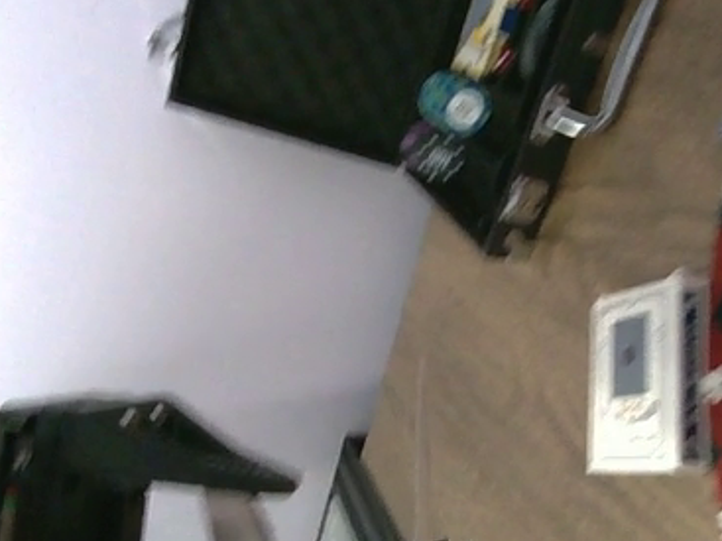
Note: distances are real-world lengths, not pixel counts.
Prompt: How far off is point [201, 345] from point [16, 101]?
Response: 26.2 centimeters

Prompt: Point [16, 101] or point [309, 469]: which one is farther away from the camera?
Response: point [309, 469]

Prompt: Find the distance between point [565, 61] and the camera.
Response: 46.6 centimeters

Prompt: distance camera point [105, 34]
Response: 64.1 centimeters

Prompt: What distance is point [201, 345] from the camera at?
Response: 74.1 centimeters

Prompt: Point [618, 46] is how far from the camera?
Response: 46.1 centimeters

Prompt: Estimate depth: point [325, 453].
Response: 81.4 centimeters

